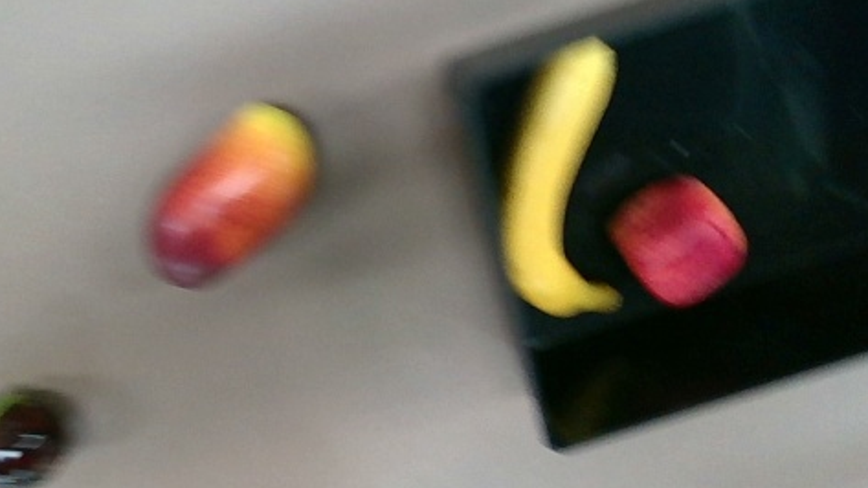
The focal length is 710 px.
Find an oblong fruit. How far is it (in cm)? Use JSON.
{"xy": [233, 193], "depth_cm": 39.6}
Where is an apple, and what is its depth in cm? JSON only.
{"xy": [679, 239], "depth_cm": 44.7}
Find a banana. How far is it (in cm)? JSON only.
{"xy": [553, 175], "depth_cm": 42.9}
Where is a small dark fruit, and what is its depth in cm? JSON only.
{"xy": [21, 437], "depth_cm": 45.2}
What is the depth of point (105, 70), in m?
0.412
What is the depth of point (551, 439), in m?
0.441
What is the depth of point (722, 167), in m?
0.478
